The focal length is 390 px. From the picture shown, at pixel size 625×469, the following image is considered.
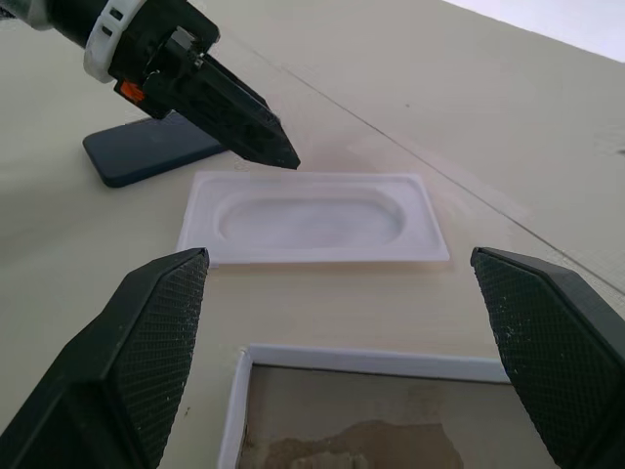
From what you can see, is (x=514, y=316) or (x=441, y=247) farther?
(x=441, y=247)

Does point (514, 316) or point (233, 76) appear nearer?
point (514, 316)

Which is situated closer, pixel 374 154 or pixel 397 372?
pixel 397 372

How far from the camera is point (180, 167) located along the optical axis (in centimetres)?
31.9

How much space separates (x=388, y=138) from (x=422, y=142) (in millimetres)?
32

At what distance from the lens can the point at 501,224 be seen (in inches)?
11.36

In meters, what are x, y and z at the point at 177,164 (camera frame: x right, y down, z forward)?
(-0.106, -0.057, 0.314)

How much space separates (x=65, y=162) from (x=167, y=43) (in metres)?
0.20

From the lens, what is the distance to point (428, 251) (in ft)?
0.86

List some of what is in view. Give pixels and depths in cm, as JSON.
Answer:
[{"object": "white box", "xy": [351, 363], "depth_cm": 19.1}, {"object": "phone", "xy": [147, 155], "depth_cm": 31.2}]

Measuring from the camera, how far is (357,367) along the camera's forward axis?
19.1 cm

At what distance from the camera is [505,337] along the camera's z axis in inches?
3.36

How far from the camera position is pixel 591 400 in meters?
0.06

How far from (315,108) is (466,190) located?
0.578 ft

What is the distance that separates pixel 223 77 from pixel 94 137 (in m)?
0.18

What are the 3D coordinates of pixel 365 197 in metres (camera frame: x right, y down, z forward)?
(0.046, -0.029, 0.303)

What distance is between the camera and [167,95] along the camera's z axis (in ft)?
0.70

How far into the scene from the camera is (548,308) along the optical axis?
0.229 feet
